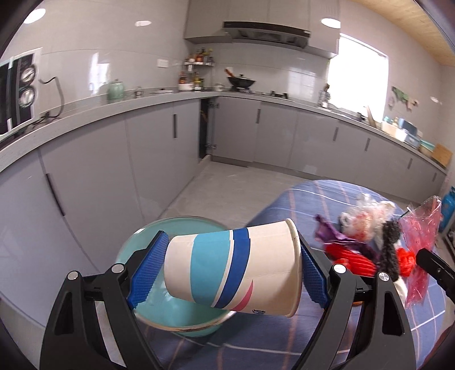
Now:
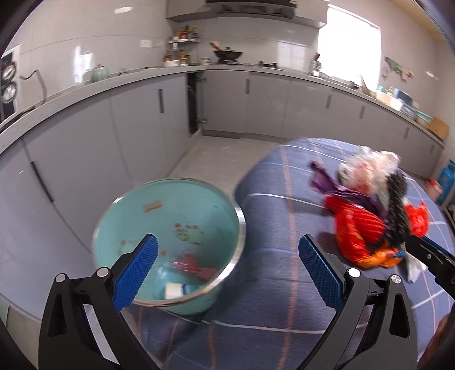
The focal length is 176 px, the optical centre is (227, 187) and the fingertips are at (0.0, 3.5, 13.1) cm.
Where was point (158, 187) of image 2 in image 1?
[172, 223]
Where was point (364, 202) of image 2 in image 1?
[360, 247]
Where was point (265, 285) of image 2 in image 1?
[270, 317]
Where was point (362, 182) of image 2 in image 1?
[359, 231]
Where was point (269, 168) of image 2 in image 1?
[277, 213]
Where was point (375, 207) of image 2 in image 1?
[370, 251]
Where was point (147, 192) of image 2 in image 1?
[164, 225]
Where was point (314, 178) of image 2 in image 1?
[318, 230]
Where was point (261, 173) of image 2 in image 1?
[270, 218]
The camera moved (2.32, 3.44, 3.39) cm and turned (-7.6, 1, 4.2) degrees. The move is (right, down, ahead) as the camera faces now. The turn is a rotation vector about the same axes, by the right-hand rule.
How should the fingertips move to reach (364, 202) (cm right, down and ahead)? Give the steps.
Match in image 1: (360, 247)
Lens distortion: too large to triangulate
Estimated depth ≈ 21.4 cm
Right of the camera ≈ 21.4 cm
Down from the camera ≈ 2.4 cm
Offset = (right, down, depth) − fingertips = (21.4, 2.4, 21.4) − (0.0, 3.5, 13.1) = (21.4, -1.1, 8.3) cm
Between the fingers? no
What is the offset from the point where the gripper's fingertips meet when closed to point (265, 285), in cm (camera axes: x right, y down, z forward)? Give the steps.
Match in image 1: (270, 317)
Lens distortion: too large to triangulate
Estimated depth ≈ 15.5 cm
Right of the camera ≈ 3.8 cm
Down from the camera ≈ 9.9 cm
Offset = (right, down, depth) − fingertips = (3.8, 9.9, 15.5) − (0.0, 3.5, 13.1) = (3.8, 6.4, 2.4) cm
Between the fingers? no
